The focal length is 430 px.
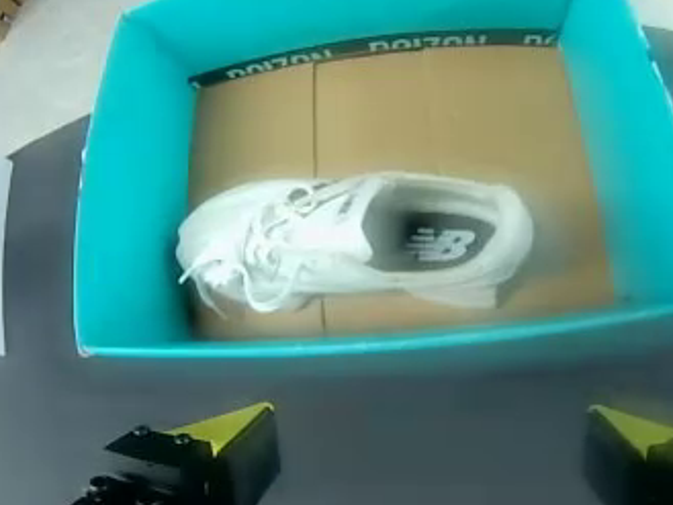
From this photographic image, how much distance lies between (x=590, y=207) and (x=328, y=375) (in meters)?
0.276

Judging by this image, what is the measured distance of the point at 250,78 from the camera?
43.2 centimetres

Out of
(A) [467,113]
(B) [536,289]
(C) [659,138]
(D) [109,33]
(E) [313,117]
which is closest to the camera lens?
(C) [659,138]

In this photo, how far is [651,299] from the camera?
0.819 feet

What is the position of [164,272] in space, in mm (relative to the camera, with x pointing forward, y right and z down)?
(375, -159, 18)

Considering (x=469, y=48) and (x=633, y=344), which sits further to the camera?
(x=469, y=48)

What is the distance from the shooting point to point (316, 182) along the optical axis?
0.300 m

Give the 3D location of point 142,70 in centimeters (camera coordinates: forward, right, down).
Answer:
(34.3, -18.6, -16.1)

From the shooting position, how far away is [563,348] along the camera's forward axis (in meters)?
0.323

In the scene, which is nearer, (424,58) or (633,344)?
(633,344)

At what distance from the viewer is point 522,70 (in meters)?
0.365

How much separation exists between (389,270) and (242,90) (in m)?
0.282

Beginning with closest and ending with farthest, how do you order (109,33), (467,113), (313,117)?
(467,113)
(313,117)
(109,33)

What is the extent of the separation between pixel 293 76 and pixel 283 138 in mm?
70

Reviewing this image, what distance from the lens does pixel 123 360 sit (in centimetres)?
42.8

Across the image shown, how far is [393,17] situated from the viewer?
0.350 metres

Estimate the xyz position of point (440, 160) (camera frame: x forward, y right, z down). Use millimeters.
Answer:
(372, 91, -83)

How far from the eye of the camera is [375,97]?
397mm

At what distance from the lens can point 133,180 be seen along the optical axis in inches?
13.31

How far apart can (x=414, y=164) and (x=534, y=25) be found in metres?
0.183

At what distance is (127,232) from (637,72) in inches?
15.68

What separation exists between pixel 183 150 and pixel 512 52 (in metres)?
0.346
